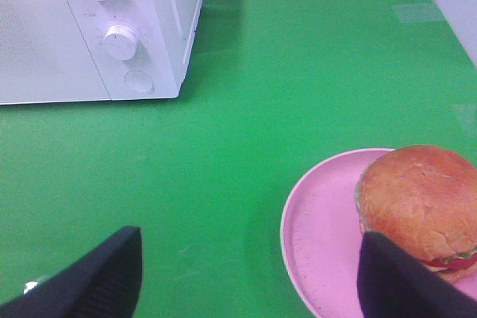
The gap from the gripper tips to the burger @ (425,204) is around 213 mm.
